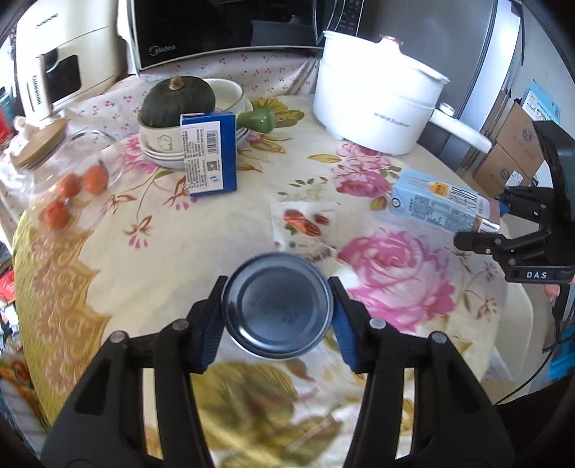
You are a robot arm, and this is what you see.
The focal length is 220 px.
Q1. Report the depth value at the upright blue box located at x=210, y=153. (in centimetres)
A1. Maybe 21.5 centimetres.

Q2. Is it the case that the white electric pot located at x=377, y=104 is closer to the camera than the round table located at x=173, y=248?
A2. no

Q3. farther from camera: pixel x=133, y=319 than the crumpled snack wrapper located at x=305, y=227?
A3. no

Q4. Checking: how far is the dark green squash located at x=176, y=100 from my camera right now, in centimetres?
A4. It's 20.6 centimetres away.

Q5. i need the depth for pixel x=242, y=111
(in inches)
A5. The depth is 9.8 inches.

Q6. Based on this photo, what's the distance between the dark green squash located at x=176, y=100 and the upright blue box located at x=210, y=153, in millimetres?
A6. It comes to 84 millimetres.

